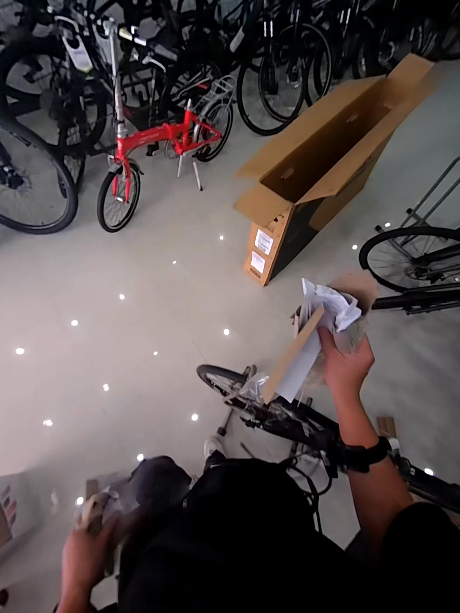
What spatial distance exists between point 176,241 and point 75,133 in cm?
101.9

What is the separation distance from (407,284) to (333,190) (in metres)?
1.11

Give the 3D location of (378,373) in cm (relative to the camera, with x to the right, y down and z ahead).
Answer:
(99.1, 44.7, 172.1)

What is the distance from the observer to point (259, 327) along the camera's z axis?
5.615 feet

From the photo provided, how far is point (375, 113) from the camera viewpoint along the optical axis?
67.84 inches

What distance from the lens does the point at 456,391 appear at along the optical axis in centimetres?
172.6

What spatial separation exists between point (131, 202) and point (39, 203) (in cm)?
69.6

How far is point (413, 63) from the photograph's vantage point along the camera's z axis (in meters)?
1.61

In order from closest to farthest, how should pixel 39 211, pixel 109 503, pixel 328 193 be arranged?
pixel 109 503, pixel 328 193, pixel 39 211

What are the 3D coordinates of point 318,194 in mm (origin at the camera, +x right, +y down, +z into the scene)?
(367, -463, 1064)

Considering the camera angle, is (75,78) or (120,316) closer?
(75,78)

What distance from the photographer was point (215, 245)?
94.02 inches

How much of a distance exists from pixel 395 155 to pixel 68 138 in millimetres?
2411

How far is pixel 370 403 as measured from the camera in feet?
5.63

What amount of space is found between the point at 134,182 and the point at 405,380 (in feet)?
7.54

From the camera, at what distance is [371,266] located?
1.69 m

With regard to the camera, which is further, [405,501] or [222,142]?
[222,142]

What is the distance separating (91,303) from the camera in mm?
2275

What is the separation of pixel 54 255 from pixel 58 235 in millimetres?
178

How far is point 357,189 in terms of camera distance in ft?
6.65

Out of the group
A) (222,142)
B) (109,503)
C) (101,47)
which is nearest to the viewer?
(109,503)

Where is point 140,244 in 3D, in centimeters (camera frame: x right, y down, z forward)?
(-73.8, -51.5, 212.8)
